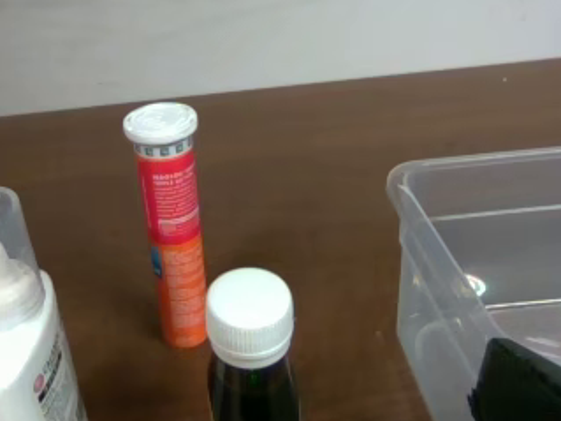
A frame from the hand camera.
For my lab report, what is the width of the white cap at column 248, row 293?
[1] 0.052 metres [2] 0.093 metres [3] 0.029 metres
3
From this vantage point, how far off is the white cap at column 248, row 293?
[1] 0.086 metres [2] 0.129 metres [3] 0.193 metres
3
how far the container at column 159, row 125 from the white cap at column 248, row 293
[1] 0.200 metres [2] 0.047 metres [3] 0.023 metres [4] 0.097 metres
4
